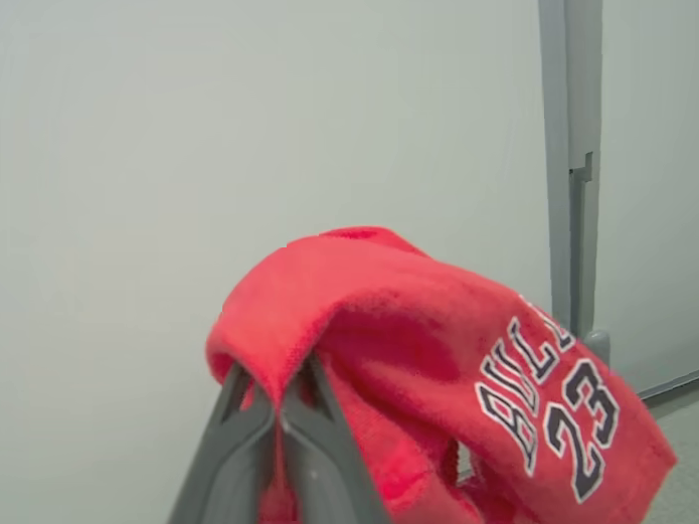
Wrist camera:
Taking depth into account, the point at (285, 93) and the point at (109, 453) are 43.7 centimetres apart.
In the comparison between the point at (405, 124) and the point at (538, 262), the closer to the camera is the point at (405, 124).
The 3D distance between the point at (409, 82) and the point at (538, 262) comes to 29.1 centimetres.
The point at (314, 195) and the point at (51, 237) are 25.1 centimetres apart.
